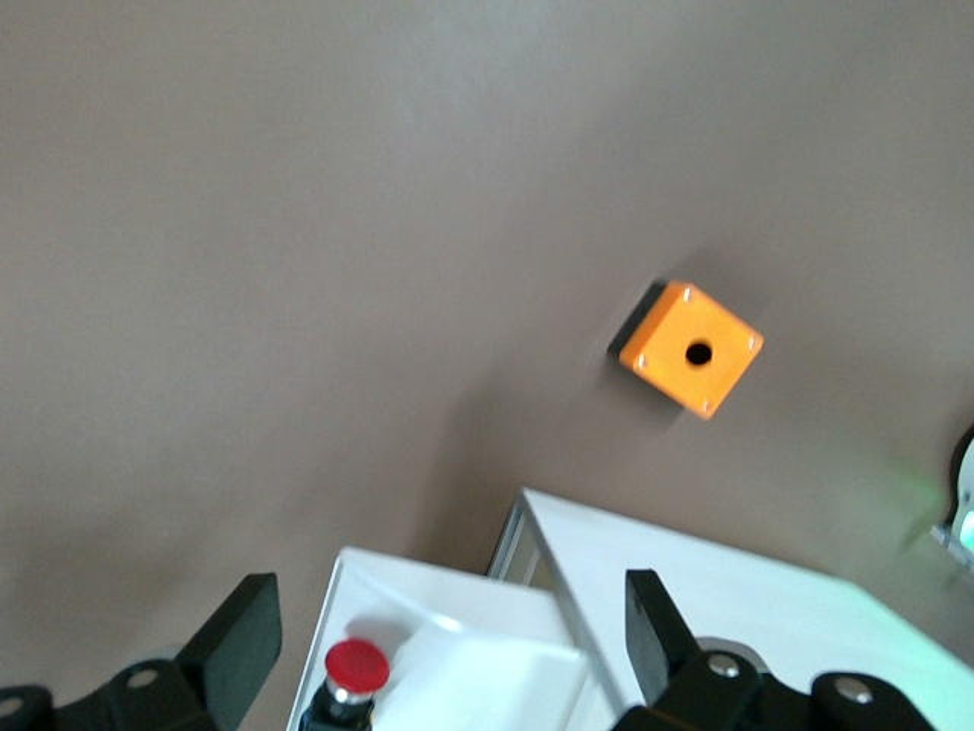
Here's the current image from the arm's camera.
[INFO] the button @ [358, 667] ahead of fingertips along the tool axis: 157 millimetres
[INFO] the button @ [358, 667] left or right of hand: left
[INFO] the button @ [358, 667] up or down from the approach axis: down
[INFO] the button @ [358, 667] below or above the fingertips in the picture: below
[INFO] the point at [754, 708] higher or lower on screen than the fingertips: lower
